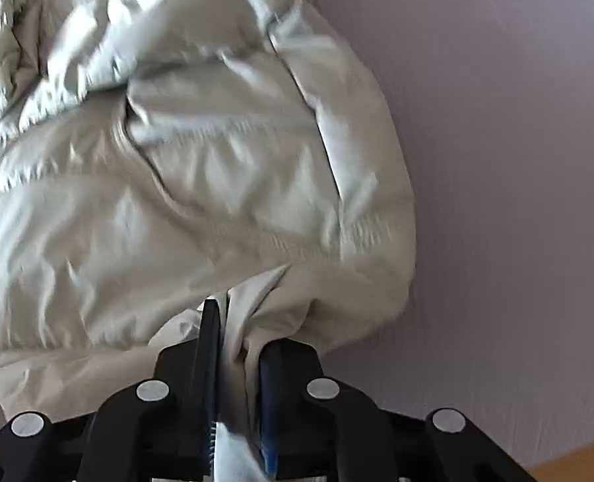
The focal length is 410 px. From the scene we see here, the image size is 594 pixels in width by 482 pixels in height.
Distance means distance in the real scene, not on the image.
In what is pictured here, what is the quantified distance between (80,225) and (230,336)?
0.380 ft

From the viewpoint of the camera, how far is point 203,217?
6.52 inches

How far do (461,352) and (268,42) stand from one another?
177 millimetres

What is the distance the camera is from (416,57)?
0.674 ft

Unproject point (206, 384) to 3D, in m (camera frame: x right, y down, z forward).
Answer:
(-0.018, 0.030, 0.080)

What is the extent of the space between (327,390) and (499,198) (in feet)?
0.500

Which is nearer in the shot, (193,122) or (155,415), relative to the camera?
(155,415)

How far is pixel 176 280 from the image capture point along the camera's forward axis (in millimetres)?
161

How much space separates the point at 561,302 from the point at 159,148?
0.212 metres

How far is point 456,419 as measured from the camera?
0.071m

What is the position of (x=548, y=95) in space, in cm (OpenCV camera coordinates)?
(14.3, -7.6, 18.3)

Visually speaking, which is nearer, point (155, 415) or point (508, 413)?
point (155, 415)

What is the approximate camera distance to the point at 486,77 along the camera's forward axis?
194 millimetres

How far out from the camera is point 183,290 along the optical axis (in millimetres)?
160

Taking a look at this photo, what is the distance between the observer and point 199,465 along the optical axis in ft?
0.211

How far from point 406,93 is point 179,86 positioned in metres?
0.119

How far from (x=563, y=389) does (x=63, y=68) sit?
334 mm

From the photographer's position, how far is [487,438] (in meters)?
0.065

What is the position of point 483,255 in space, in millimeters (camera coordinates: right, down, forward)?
(91, 8, 184)

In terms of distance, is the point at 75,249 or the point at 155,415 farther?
the point at 75,249

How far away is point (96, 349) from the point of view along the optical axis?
0.159 metres
